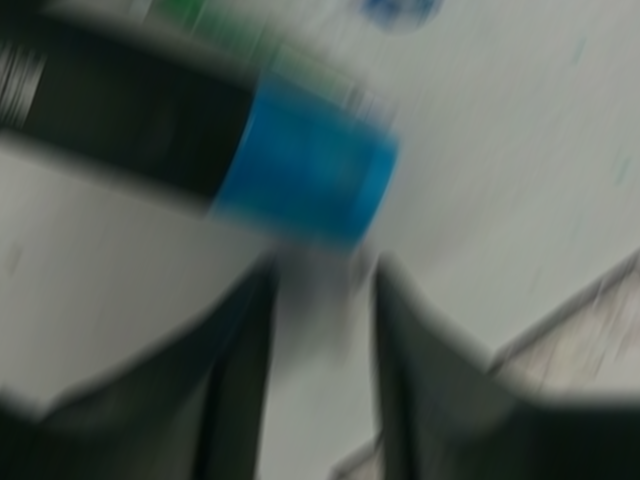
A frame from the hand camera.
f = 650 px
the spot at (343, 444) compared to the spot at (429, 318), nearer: The spot at (429, 318).
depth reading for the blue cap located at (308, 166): 125 mm.
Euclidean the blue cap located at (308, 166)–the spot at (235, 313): 32 mm.
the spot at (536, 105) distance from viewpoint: 143 mm.
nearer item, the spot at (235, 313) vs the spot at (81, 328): The spot at (235, 313).
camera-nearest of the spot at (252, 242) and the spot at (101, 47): The spot at (101, 47).
